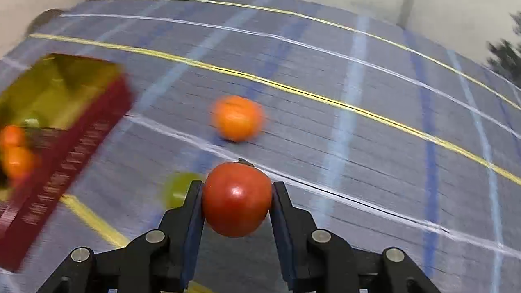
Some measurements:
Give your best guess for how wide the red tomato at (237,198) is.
30 mm
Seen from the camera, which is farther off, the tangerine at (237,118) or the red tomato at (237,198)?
the tangerine
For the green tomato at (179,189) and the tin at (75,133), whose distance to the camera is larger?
the tin
